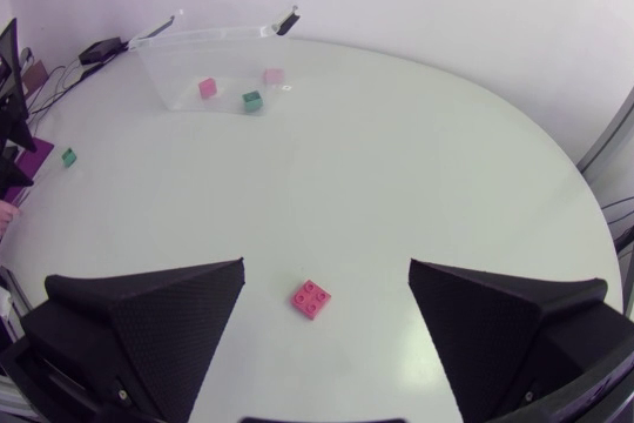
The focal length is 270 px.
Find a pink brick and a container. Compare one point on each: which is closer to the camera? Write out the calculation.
Pink brick: pixel (310, 299), depth ≈ 26.8 cm
Container: pixel (195, 56), depth ≈ 34.8 cm
Compare the depths: 26.8 < 34.8
Closer: pink brick
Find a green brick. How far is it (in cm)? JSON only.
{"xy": [253, 100], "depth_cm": 43.7}
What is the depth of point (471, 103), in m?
0.54
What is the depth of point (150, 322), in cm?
4.6
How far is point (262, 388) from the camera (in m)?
0.22
